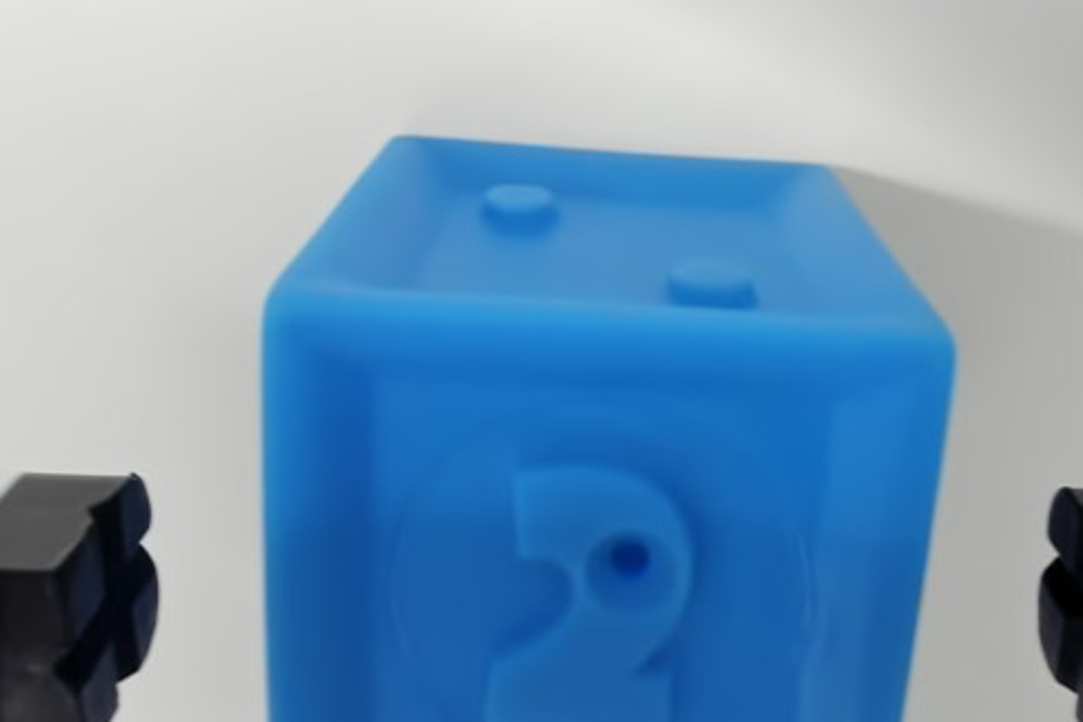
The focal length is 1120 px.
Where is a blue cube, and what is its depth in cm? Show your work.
Location: (608, 407)
Endpoints: (265, 442), (941, 442)
Span in pixels = 941 − 265 = 676 px
True span ≈ 5.5 cm
Depth = focal length × true span / span in pixels = 1120 × 5.5 / 676 = 9.1 cm
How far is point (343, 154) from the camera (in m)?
0.138
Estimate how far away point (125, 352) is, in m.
0.144
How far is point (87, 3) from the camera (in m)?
0.132
